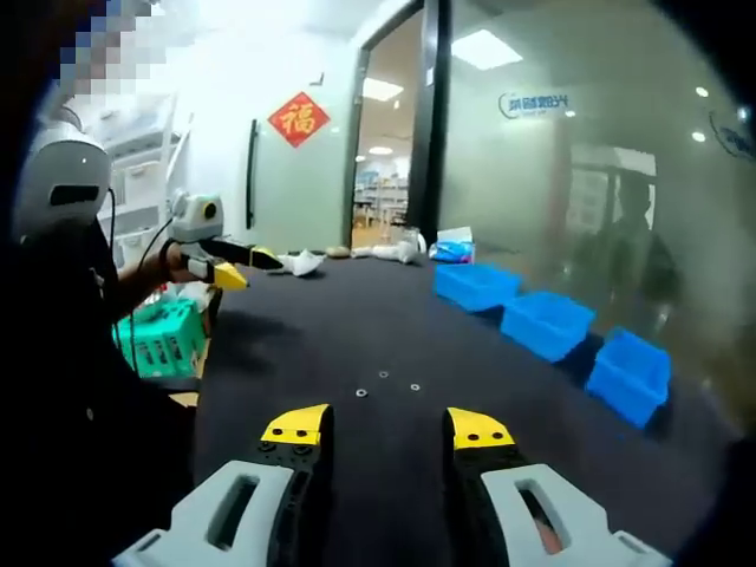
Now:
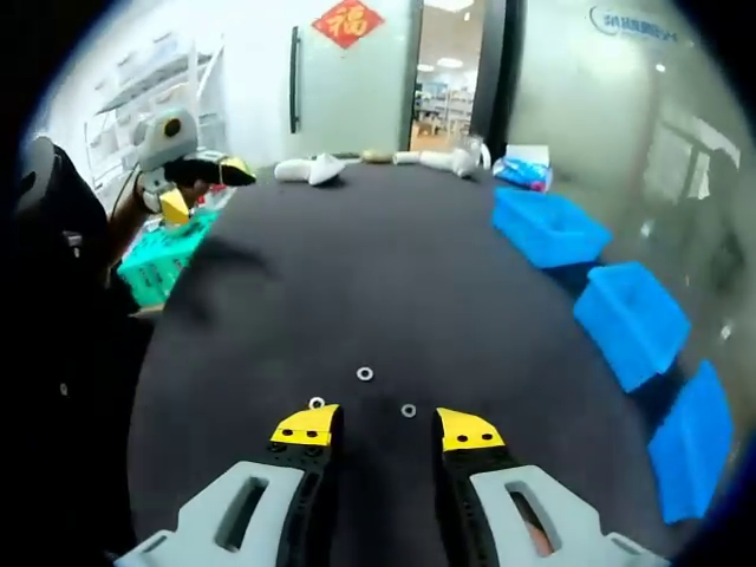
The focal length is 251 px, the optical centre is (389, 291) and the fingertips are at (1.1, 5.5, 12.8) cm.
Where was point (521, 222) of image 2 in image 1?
[454, 285]
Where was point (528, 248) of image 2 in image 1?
[462, 301]
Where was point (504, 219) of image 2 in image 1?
[441, 284]
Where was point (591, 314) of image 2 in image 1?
[512, 327]
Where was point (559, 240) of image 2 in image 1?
[483, 290]
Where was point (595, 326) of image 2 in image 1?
[518, 333]
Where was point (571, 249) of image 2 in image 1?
[493, 295]
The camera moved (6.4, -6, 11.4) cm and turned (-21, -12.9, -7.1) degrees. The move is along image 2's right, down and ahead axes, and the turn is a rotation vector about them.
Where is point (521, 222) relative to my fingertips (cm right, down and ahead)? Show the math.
Match in image 1: (454, 285)
Lens distortion: too large to triangulate
Estimated depth ~ 26.4 cm
Right of the camera ~ 15.9 cm
Down from the camera ~ -8.3 cm
Offset = (right, down, depth) - fingertips = (15.9, -8.3, 26.4) - (1.1, 5.5, 12.8) = (14.8, -13.8, 13.6) cm
Between the fingers? no
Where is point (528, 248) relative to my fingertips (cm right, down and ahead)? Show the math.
Match in image 1: (462, 301)
Lens distortion: too large to triangulate
Estimated depth ~ 26.4 cm
Right of the camera ~ 16.6 cm
Down from the camera ~ -5.1 cm
Offset = (right, down, depth) - fingertips = (16.6, -5.1, 26.4) - (1.1, 5.5, 12.8) = (15.5, -10.6, 13.6) cm
Between the fingers? no
